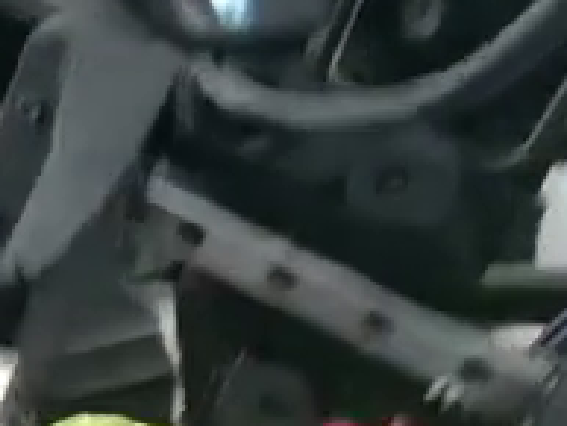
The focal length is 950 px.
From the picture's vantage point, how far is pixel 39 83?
0.18m

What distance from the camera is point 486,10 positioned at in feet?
0.67

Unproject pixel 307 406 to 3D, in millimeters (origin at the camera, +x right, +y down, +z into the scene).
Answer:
(5, 42, 206)

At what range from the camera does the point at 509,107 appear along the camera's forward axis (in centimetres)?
20.3

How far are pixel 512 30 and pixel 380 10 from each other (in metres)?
0.03

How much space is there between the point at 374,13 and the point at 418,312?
6.2 centimetres

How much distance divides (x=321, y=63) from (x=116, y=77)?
0.05m

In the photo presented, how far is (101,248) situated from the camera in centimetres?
17.6

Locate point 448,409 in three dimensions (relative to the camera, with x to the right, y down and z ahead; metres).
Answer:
(0.031, 0.039, 0.192)

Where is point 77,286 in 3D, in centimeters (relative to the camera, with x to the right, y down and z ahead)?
(-3.9, 1.4, 17.8)

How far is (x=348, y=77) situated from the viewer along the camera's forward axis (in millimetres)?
208

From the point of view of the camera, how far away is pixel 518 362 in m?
0.19

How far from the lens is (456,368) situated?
18.9 centimetres

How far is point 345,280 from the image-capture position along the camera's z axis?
0.19 m

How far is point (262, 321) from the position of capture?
0.665ft
